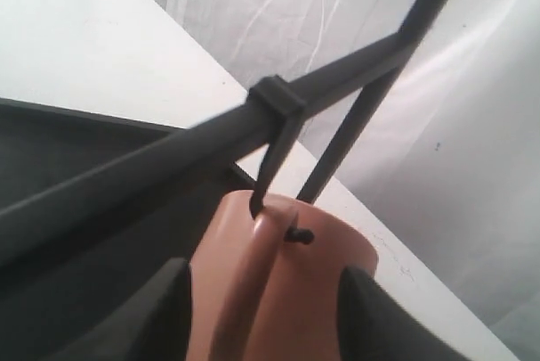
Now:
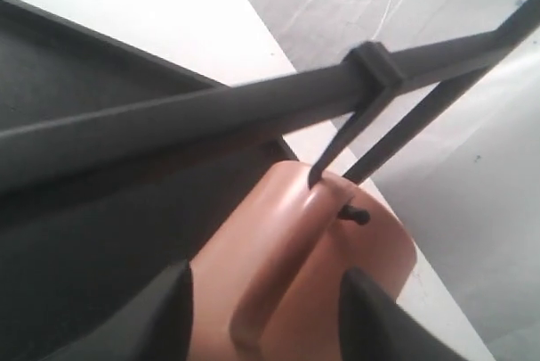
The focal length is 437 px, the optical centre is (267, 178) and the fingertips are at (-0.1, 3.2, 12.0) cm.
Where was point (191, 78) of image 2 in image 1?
[147, 129]
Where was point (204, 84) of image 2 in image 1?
[159, 132]
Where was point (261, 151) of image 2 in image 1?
[217, 181]
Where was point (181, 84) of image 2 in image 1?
[139, 137]
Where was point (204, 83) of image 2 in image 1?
[160, 131]
